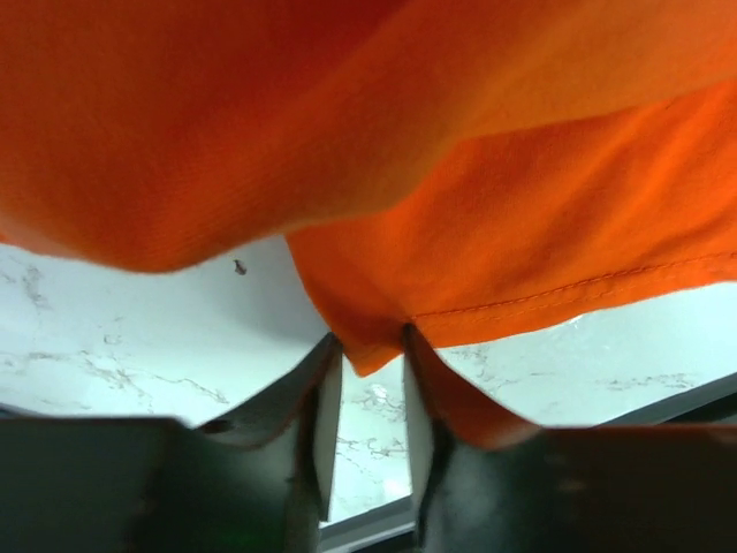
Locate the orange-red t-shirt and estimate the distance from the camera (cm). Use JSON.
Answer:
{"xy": [518, 230], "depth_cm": 12.0}

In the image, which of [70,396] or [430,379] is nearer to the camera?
[430,379]

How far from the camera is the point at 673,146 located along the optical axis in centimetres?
10.8

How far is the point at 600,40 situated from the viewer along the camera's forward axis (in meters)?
0.082

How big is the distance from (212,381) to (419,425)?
10.6cm

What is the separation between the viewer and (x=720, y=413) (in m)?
0.214

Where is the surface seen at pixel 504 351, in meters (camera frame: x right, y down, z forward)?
(0.046, 0.026, 0.162)

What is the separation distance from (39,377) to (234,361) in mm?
66

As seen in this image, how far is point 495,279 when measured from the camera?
0.131 m

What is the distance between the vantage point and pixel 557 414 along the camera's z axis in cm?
20.0

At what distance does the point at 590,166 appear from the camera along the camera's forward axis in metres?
0.108

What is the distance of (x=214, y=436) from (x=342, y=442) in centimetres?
14.9

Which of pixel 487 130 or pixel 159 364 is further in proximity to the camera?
pixel 159 364

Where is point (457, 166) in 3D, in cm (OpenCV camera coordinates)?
(2.0, -2.7, 10.8)

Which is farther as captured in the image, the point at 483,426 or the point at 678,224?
the point at 678,224

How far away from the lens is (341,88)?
76 mm

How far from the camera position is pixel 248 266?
12.3 cm

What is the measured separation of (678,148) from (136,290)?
14.6 cm
